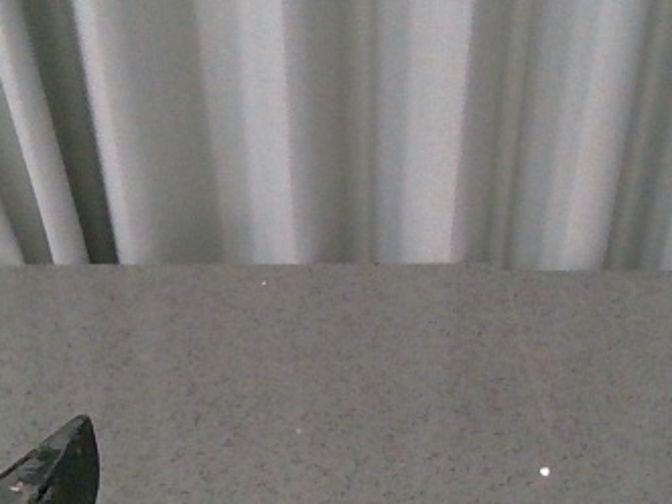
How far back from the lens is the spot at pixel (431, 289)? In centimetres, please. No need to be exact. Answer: about 65 centimetres
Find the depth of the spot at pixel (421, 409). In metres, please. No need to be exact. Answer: about 0.52 metres
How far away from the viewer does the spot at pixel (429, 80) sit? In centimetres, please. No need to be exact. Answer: about 62 centimetres
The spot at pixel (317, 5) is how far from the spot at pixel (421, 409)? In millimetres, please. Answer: about 304 millimetres
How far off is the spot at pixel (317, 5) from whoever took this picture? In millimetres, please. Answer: about 603 millimetres
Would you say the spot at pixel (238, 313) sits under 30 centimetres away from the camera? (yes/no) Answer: no
